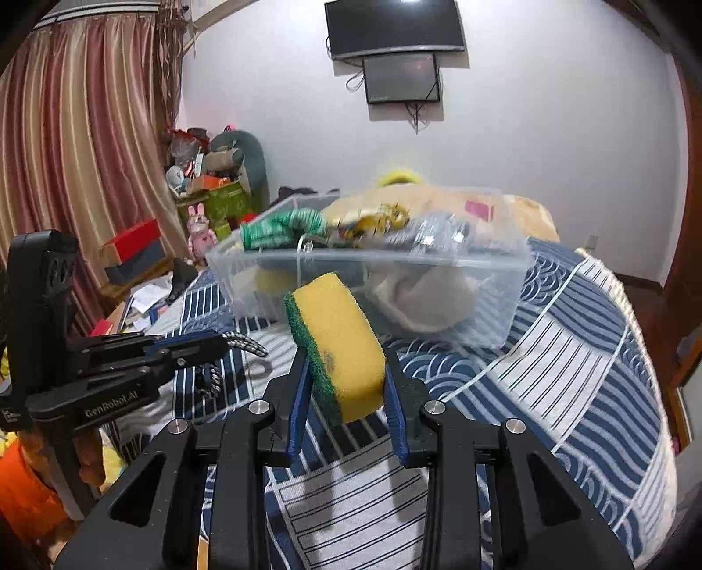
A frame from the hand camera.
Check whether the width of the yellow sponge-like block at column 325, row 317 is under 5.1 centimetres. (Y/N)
Y
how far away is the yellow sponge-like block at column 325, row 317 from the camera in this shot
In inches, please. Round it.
5 inches
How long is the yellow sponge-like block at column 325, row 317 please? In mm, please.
66 millimetres
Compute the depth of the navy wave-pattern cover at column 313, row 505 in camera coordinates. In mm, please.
106 millimetres
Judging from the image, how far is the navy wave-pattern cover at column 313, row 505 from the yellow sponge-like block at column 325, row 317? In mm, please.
99 millimetres
